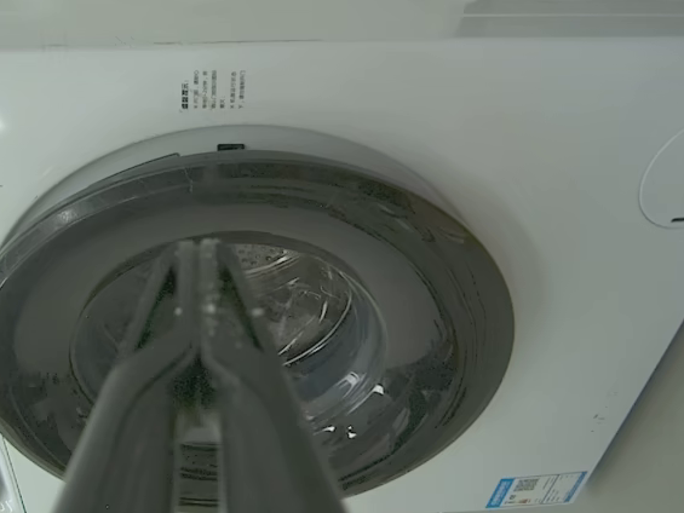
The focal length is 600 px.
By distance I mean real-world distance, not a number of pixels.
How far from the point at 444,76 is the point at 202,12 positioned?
19.3cm

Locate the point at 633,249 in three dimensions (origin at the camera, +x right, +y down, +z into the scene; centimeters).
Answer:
(26.0, -0.8, 63.0)

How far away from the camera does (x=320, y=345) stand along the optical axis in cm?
68.9

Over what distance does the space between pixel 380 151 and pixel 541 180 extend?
0.477 ft

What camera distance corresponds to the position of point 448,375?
62.4cm

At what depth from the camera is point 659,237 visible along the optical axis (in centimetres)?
62.7

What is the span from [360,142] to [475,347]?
0.229 meters

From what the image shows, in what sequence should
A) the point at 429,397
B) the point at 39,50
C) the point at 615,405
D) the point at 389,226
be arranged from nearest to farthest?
the point at 39,50
the point at 389,226
the point at 429,397
the point at 615,405

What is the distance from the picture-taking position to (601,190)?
1.881 ft

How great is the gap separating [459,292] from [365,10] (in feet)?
0.806

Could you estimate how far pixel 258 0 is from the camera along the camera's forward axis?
51.1 cm

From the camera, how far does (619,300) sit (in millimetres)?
670

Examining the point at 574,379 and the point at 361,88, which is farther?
the point at 574,379

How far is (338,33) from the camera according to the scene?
0.443m

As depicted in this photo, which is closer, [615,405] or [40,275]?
[40,275]

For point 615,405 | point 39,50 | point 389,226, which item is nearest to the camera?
point 39,50

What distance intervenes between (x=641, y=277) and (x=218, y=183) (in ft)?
1.444

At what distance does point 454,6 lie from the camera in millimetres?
532

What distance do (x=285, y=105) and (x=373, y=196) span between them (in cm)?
9.3

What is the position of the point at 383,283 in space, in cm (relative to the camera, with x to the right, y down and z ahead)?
(3.2, 2.2, 53.8)

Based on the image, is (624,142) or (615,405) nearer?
(624,142)

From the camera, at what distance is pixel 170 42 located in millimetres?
404

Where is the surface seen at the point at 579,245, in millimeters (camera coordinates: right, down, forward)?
(207, -12, 609)
